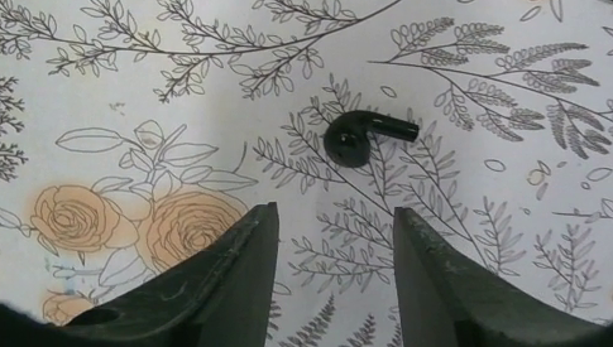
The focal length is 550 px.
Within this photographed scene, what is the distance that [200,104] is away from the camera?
172 millimetres

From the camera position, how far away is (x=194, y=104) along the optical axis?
0.566 ft

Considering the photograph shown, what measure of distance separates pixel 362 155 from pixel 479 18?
2.22 inches

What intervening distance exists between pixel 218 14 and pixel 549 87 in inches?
4.28

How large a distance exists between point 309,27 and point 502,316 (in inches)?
4.41

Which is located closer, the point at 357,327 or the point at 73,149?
the point at 73,149

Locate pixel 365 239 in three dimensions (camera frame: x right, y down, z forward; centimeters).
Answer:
(2.2, 2.4, 19.7)

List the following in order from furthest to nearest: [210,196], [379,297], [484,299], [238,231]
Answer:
[379,297] > [210,196] > [238,231] > [484,299]

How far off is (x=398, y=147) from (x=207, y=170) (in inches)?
2.52

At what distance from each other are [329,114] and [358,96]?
0.036 feet

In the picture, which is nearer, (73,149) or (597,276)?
(73,149)

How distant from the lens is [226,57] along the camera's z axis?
16.6 cm

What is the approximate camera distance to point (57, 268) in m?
0.198

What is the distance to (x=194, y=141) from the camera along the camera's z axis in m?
0.178

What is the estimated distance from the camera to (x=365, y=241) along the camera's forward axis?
198 mm

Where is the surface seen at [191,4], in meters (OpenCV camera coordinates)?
(-0.033, -0.049, 0.159)

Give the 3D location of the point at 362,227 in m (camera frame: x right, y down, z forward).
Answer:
(0.020, 0.019, 0.195)

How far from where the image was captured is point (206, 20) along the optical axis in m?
0.161

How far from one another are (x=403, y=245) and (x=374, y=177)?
0.208 ft

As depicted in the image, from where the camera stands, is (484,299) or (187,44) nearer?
(484,299)

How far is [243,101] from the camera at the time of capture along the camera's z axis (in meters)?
0.173

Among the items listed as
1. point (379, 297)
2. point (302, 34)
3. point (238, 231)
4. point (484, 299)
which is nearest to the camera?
point (484, 299)

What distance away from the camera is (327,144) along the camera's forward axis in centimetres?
17.5
